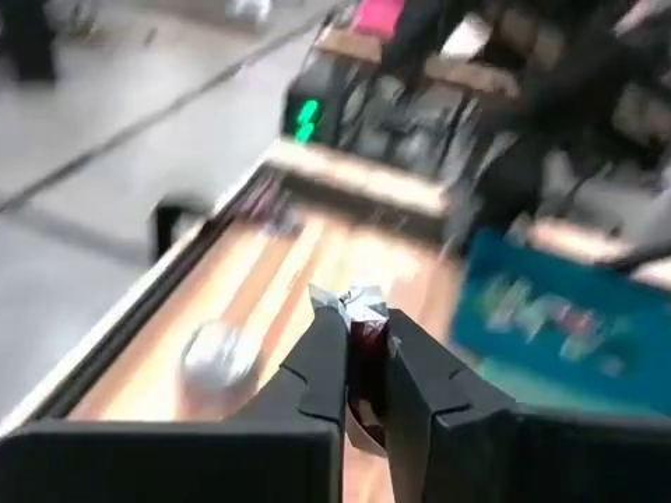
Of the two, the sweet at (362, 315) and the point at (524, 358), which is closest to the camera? the sweet at (362, 315)
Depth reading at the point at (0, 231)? 176.6 cm
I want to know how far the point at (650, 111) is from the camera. 20.8 cm
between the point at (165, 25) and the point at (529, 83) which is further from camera the point at (165, 25)
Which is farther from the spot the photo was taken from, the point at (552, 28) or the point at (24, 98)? the point at (24, 98)
